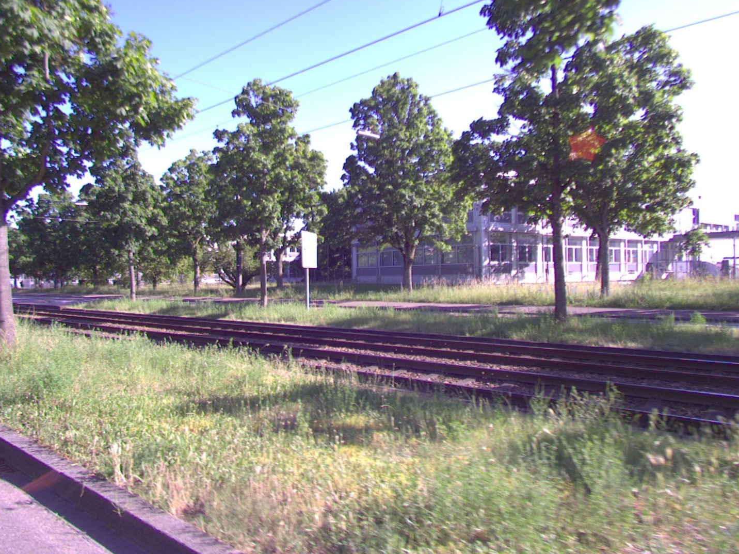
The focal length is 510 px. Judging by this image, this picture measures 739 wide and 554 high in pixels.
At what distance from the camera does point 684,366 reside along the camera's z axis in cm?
976

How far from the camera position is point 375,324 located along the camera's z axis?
1603 centimetres

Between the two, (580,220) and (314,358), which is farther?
(580,220)

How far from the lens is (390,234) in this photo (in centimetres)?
3325

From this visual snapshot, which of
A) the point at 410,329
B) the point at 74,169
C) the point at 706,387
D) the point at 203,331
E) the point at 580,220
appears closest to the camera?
the point at 706,387

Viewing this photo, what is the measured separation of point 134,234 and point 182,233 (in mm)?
15999

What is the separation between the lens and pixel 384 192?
29232mm

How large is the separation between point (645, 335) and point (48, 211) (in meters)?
77.3

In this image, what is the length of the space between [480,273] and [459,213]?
11.1 meters

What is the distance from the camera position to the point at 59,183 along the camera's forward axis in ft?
27.8

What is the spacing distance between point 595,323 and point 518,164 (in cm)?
473

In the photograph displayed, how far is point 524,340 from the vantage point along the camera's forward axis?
500 inches

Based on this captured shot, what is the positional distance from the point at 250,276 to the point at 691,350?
1716 inches

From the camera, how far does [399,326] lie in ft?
51.4

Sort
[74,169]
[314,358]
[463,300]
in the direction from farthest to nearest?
1. [463,300]
2. [314,358]
3. [74,169]

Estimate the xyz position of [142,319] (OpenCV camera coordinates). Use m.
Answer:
(-9.93, 1.80, 21.92)

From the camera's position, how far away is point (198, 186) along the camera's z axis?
4440 cm

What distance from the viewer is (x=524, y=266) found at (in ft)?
145

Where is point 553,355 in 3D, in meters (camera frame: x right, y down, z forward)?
(3.88, 1.62, 11.15)

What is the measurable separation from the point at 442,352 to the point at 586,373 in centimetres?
292

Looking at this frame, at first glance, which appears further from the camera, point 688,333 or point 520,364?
point 688,333

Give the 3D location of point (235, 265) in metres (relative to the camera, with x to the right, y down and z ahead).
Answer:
(-11.78, -0.93, 44.34)

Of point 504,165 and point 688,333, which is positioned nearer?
point 688,333
